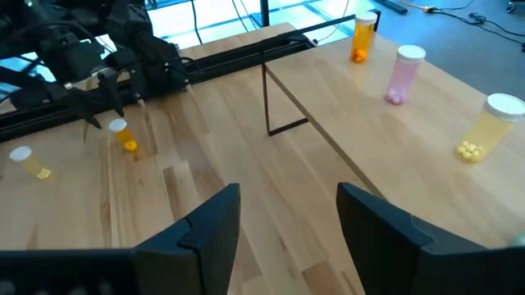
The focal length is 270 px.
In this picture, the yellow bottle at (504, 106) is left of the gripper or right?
Right.

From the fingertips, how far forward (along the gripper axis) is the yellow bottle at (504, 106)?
108 mm.

